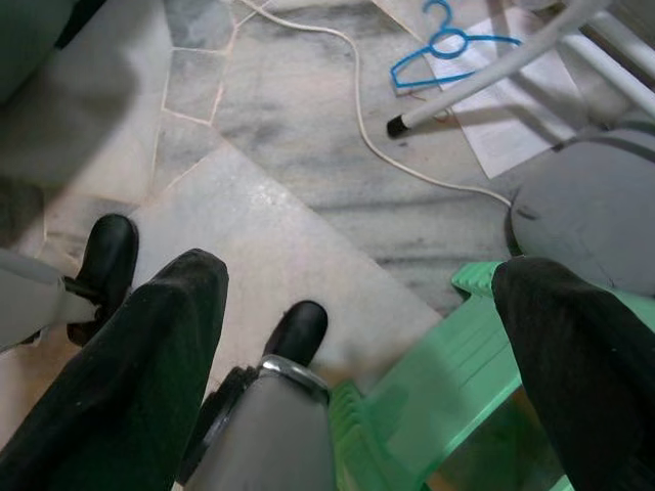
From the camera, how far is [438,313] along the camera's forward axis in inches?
25.91

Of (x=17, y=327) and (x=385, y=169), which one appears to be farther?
(x=385, y=169)

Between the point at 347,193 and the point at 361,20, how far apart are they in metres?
0.282

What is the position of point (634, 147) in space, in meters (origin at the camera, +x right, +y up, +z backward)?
(0.395, 0.122, -0.537)

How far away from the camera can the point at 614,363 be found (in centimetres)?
6.2

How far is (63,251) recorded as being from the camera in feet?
2.077

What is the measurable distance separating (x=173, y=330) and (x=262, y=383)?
247 mm

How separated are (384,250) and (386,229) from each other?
0.033 metres

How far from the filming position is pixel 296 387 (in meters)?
0.300

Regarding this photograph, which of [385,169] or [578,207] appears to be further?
[385,169]

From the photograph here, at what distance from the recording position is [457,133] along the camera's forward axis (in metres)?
0.670

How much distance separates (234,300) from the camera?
2.090ft

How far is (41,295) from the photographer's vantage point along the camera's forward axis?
17.31 inches

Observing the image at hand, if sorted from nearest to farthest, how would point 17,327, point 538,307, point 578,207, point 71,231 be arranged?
point 538,307, point 17,327, point 578,207, point 71,231

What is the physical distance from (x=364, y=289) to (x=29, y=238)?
1.707 feet

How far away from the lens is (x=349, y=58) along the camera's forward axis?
665 mm

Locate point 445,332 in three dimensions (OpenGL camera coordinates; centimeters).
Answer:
(15.2, -11.7, -53.7)

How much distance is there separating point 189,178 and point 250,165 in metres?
0.095

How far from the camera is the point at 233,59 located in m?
0.655

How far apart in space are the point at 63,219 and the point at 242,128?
30.6cm

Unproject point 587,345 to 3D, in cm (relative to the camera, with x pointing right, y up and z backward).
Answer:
(4.2, -1.7, -6.7)

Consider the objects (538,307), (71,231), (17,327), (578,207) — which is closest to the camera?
(538,307)
